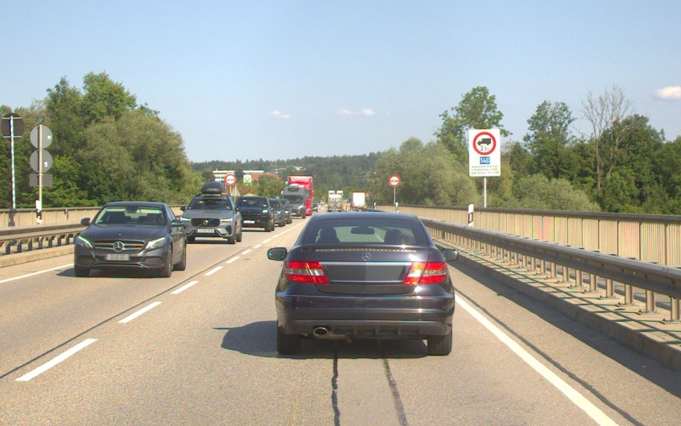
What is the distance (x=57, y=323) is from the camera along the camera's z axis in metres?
18.2

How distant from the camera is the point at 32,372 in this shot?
1336 cm

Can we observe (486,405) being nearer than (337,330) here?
Yes

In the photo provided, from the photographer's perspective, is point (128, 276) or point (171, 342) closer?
point (171, 342)

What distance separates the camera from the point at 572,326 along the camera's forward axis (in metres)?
18.3

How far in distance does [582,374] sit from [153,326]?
6.00 meters

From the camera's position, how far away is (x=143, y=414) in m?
10.8

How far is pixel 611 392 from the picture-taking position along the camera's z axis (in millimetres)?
12336

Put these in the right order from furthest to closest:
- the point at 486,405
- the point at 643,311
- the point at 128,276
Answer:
the point at 128,276 > the point at 643,311 > the point at 486,405

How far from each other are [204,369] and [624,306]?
7.13 m

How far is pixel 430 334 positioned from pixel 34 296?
10561 millimetres

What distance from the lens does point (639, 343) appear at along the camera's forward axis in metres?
15.8

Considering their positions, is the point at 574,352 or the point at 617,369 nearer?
the point at 617,369

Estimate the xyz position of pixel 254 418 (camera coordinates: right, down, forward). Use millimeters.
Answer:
(-592, 1405, 10717)

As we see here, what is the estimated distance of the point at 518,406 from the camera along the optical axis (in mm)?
11344

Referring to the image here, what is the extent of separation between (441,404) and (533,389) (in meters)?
1.15

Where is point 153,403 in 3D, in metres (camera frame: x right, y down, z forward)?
(-1.37, 1.38, 11.40)

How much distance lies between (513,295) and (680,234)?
10.3 ft

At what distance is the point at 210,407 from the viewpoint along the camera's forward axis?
11212mm

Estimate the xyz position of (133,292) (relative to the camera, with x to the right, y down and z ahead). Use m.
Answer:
(-3.23, 1.23, 24.34)

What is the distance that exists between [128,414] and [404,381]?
3.01 m

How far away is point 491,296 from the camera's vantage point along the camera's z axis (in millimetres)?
23882

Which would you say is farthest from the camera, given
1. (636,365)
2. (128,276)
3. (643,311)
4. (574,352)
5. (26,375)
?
(128,276)
